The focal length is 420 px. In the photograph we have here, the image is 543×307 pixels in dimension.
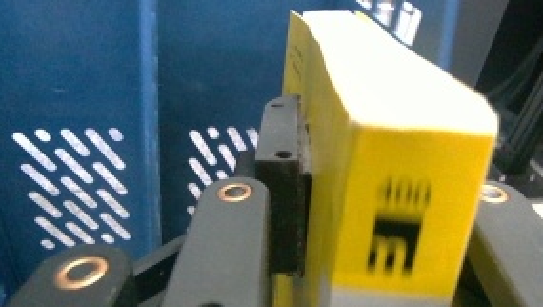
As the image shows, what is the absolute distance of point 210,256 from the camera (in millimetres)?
62

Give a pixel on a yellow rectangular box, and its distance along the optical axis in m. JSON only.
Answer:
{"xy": [389, 195], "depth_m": 0.058}

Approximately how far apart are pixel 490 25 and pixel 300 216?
1714mm

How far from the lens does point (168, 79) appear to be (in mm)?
209

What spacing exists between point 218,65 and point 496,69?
167.3 centimetres

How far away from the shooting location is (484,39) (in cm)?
153.4

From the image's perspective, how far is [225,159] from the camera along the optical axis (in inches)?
9.71

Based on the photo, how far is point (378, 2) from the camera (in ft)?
0.502

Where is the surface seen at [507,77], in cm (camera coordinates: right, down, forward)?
(95.6, -30.8, 157.2)

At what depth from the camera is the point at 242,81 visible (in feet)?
0.712

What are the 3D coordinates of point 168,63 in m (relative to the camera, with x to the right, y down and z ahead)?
(-0.049, -0.044, 0.204)

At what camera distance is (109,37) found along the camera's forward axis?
7.45 inches

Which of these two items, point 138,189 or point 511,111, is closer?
point 138,189

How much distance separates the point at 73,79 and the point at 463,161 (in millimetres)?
188

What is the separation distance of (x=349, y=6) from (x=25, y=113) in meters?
0.158

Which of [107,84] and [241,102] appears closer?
[107,84]

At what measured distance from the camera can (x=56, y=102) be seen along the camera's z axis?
0.204 m

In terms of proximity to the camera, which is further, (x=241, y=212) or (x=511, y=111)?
(x=511, y=111)
